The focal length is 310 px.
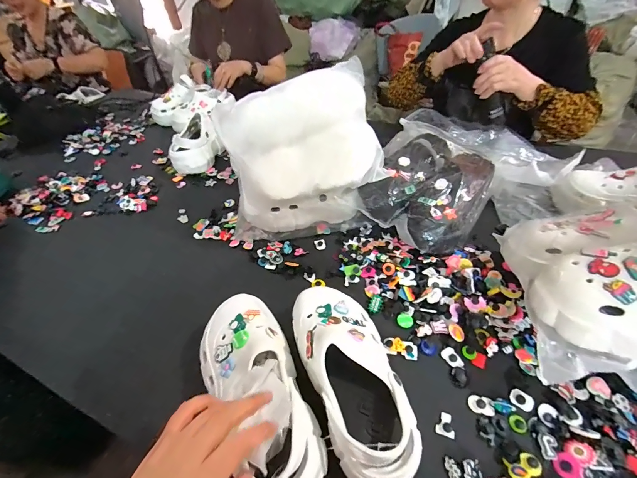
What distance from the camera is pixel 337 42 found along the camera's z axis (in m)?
2.368

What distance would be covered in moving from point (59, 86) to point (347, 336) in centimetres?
213.9

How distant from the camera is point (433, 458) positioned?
1.198 feet

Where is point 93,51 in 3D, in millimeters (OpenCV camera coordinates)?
(-1179, -985, 1600)

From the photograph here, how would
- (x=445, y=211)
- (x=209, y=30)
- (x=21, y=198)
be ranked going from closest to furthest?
1. (x=445, y=211)
2. (x=21, y=198)
3. (x=209, y=30)

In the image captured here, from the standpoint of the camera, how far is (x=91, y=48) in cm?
159.0

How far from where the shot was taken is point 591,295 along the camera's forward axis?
346mm

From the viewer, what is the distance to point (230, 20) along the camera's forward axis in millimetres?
1197

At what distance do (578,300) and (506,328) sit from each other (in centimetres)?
12.6

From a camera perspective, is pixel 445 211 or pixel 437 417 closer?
pixel 437 417

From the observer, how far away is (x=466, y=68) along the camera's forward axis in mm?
924

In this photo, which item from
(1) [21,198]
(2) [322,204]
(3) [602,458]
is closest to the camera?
(3) [602,458]

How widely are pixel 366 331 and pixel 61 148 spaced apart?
116.5 centimetres

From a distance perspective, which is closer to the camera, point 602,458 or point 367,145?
point 602,458

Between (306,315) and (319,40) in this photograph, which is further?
(319,40)

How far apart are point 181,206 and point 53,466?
92.9cm

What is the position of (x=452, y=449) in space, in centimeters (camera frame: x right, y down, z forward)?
(16.1, 25.3, 36.7)

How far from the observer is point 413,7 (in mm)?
2240

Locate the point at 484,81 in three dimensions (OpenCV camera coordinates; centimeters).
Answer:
(39.8, -38.0, 73.5)

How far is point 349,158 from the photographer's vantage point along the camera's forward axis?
1.841 ft

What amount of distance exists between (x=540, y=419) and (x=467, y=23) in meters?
1.042

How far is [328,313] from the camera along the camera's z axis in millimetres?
414

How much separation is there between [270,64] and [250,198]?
2.894ft
